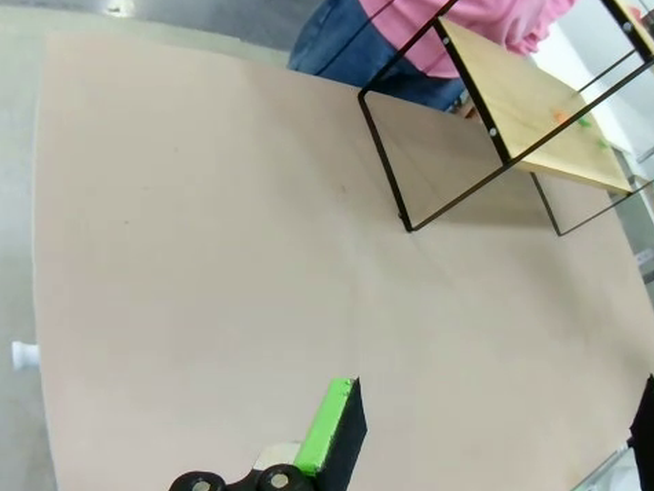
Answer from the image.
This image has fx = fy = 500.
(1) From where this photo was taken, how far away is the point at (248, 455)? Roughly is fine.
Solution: That's 0.40 m.
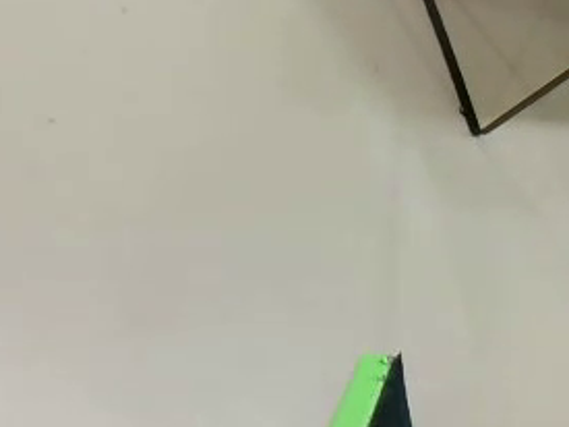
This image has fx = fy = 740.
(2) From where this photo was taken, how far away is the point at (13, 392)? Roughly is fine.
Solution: That's 0.35 m.
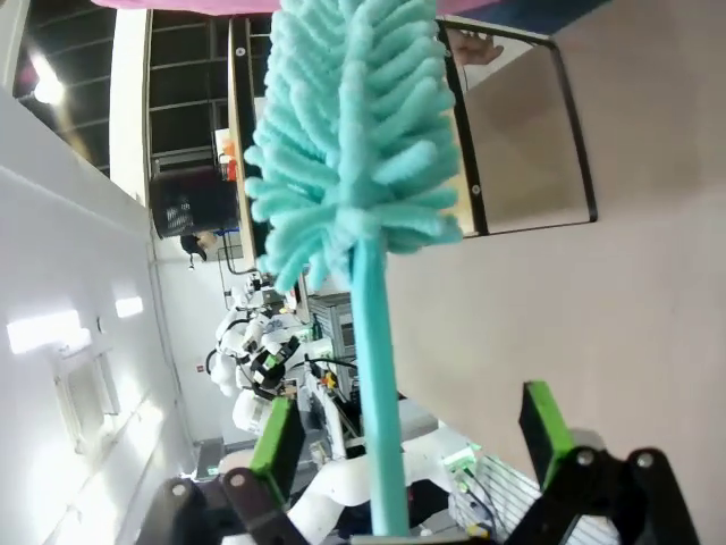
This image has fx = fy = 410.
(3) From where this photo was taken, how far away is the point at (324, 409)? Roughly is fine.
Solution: That's 2.71 m.
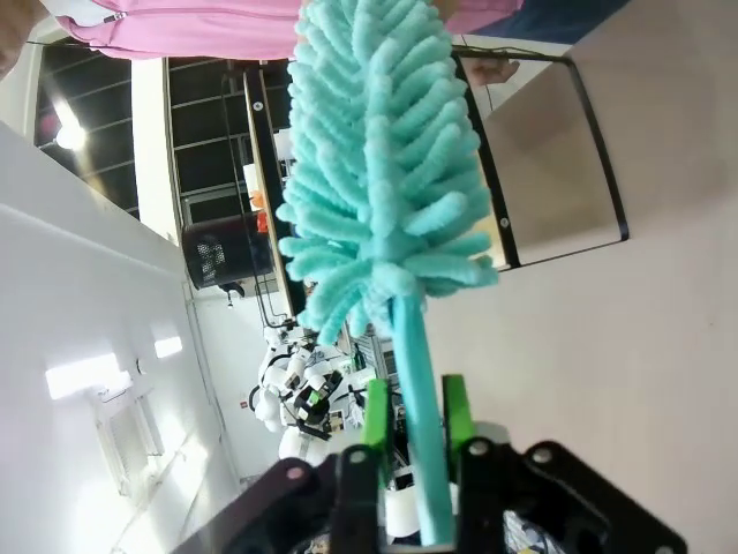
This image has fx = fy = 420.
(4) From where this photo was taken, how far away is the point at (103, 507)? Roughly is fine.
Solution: That's 2.01 m.
